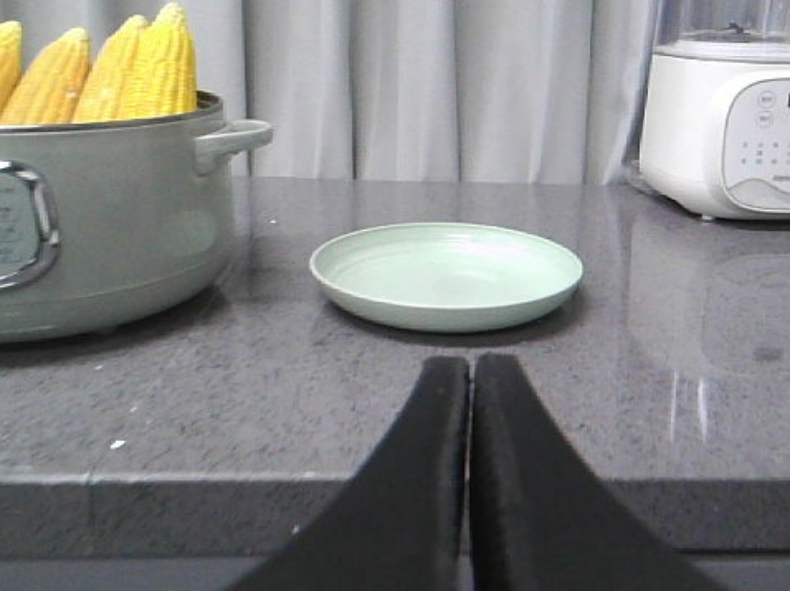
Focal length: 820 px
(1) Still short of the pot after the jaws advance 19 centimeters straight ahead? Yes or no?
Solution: Yes
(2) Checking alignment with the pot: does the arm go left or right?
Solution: Left
